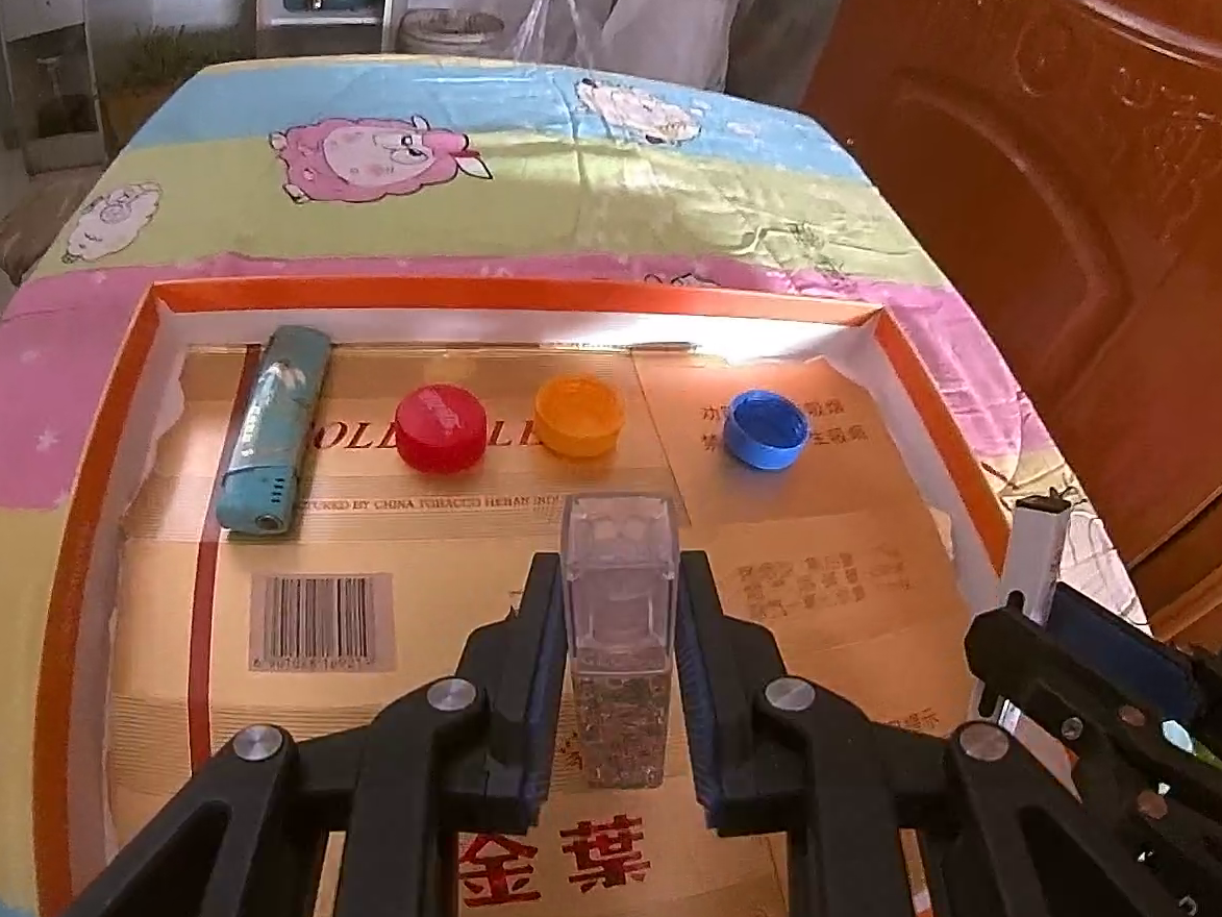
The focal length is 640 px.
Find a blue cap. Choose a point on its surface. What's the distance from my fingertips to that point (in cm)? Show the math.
Where the fingertips would meet: pixel (622, 573), depth ≈ 13.1 cm
Blue cap: pixel (765, 432), depth ≈ 22.6 cm
Forward = object depth - fingertip depth = 22.6 - 13.1 = 9.5 cm
Right of the fingertips ≈ 5.1 cm
Down from the fingertips ≈ -2.5 cm
Straight-line distance = √(forward² + right² + down²) = √(9.5² + 5.1² + (-2.5)²) = 11.1 cm
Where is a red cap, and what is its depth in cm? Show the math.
Pixel: (441, 418)
Edges: (396, 428), (487, 428)
Span in the image = 487 - 396 = 91 px
Physical span ≈ 2.9 cm
Distance = focal length × physical span / span in the image = 640 × 2.9 / 91 = 20.4 cm
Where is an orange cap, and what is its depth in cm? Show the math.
Pixel: (579, 414)
Edges: (534, 417), (624, 417)
Span in the image = 624 - 534 = 90 px
Physical span ≈ 3.0 cm
Distance = focal length × physical span / span in the image = 640 × 3.0 / 90 = 21.3 cm
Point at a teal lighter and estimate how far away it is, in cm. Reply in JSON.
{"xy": [262, 479], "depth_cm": 16.4}
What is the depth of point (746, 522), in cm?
20.9
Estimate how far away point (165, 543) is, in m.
0.151
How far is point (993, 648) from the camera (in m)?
0.125
